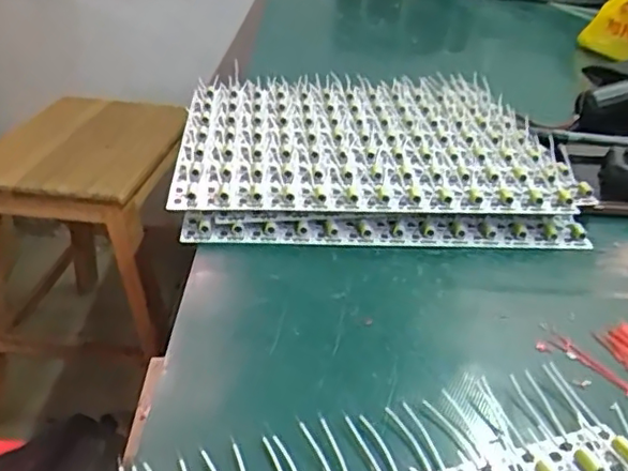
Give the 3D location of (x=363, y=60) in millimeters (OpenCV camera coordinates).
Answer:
(79, -277, 1036)

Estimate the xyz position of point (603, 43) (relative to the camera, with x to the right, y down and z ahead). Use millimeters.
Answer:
(346, -230, 783)

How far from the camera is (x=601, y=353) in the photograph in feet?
1.206

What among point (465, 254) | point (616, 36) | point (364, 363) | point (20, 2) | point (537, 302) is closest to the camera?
point (364, 363)

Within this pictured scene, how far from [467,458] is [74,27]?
1318 mm

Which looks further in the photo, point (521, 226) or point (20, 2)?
point (20, 2)

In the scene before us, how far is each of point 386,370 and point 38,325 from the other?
4.379 feet

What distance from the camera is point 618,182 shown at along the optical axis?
19.91 inches

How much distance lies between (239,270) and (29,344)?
0.806 metres

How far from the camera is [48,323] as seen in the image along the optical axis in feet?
4.888

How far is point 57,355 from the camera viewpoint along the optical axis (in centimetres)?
108.7

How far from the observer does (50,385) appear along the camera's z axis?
3.703 feet

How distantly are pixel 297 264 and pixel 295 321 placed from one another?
0.062 metres

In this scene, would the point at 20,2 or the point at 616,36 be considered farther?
the point at 20,2

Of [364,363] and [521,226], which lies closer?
[364,363]

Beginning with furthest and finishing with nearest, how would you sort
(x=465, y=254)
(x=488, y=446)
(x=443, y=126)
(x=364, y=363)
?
(x=443, y=126)
(x=465, y=254)
(x=364, y=363)
(x=488, y=446)

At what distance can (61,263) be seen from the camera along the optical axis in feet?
4.870

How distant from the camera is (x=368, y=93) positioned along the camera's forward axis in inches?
25.02

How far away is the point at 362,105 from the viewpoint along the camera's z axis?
1.999ft

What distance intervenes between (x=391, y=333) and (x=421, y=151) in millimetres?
200

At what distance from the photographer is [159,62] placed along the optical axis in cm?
132.4

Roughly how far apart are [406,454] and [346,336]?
8.4 centimetres

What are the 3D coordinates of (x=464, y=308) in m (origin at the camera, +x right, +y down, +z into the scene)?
(0.089, 0.044, 0.389)
